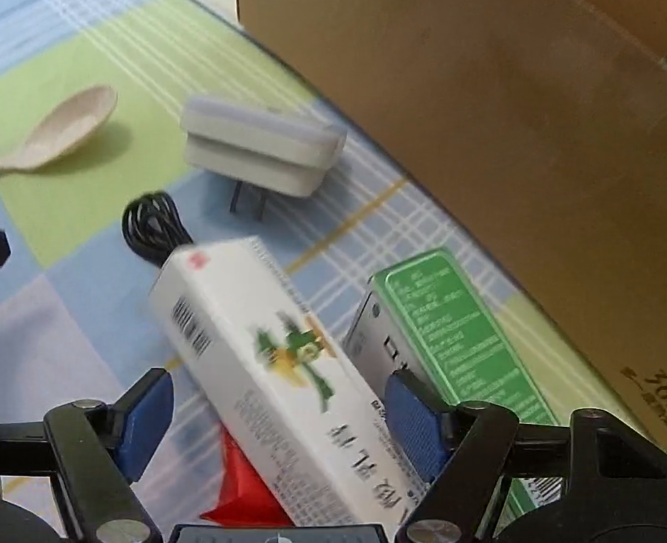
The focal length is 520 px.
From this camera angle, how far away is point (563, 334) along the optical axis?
22.4cm

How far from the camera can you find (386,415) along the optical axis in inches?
5.42

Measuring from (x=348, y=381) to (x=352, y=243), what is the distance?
9.1 centimetres

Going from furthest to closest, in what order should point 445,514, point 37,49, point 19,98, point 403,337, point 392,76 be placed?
point 37,49 > point 19,98 > point 392,76 > point 403,337 > point 445,514

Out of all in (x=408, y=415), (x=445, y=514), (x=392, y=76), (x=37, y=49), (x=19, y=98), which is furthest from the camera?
(x=37, y=49)

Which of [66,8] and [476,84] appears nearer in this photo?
[476,84]

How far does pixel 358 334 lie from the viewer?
7.41 inches

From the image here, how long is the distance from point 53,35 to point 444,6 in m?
0.252

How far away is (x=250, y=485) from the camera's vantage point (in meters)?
0.153

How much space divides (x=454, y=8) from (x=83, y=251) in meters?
0.180

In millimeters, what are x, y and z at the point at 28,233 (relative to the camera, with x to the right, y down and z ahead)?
(-138, -17, 213)

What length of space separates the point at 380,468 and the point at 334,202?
0.449 feet

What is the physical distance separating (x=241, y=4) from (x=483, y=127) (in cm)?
17.3

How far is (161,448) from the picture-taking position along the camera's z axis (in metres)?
0.179

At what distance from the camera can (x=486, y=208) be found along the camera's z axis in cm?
22.1

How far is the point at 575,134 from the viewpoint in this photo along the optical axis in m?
0.160

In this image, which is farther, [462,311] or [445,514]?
[462,311]

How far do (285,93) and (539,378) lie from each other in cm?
19.3

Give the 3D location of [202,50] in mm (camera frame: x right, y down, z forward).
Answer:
(-75, -130, 287)

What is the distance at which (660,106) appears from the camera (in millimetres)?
126

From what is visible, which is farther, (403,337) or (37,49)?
(37,49)

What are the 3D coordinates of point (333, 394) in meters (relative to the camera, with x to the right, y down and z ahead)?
(0.000, 0.035, 0.150)

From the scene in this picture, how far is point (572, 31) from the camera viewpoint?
13.6 centimetres
